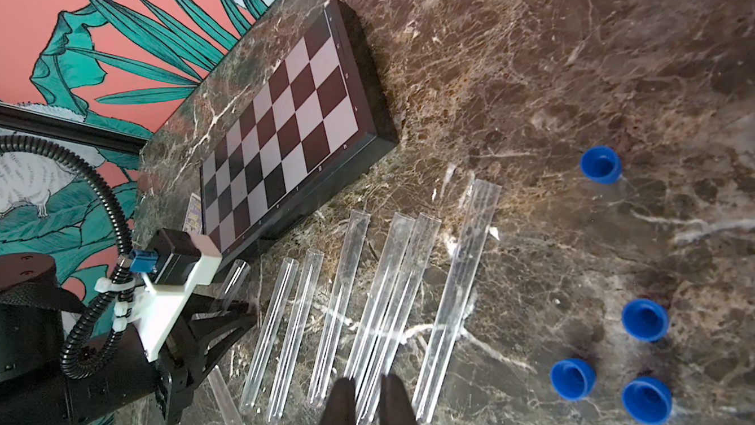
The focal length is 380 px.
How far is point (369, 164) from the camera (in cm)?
30.7
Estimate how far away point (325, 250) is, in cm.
33.6
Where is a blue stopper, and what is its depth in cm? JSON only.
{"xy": [646, 395], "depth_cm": 16.1}
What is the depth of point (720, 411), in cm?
15.1
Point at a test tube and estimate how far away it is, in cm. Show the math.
Position in the image: (357, 222)
Endpoints: (313, 405), (361, 211)
Span in pixels = √((361 − 313)² + (405 − 211)²) = 200 px
Real span ≈ 15.4 cm
Distance = focal length × real span ÷ span in pixels = 380 × 15.4 ÷ 200 = 29.3 cm
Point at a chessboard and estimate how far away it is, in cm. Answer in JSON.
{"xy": [312, 131], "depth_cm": 32.9}
